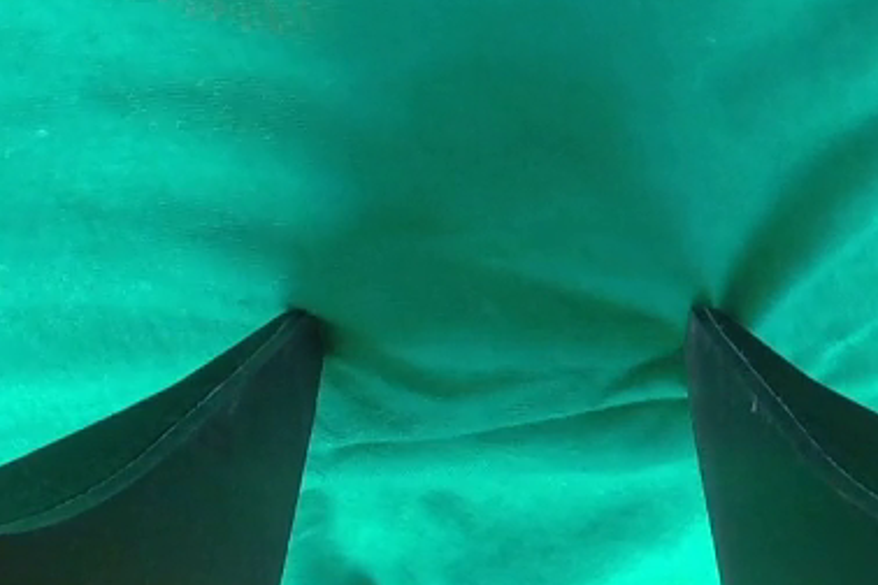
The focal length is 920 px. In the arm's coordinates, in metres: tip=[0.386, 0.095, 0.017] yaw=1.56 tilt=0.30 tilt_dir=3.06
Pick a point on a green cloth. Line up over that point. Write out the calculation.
Green cloth: pixel (486, 8)
Going straight down, the gripper lands at: (498, 332)
Offset right in the image: about -0.001 m
Offset up in the image: about 0.055 m
Image right, in the arm's axes = (cos(yaw), sin(yaw)) = (cos(1.56), sin(1.56)) = (0.011, 1.000)
Image up, in the arm's axes = (-sin(yaw), cos(yaw)) = (-1.000, 0.011)
Move = offset right * image right + offset up * image up = -0.001 * (0.011, 1.000) + 0.055 * (-1.000, 0.011) = (-0.055, 0.000) m
Target = tip + move = (0.386, 0.095) + (-0.055, 0.000) = (0.331, 0.095) m
Distance to move = sqrt((-0.055)^2 + 0.000^2) = 0.055 m
Already lined up (within 0.02 m)? 0.055 >= 0.02, so no
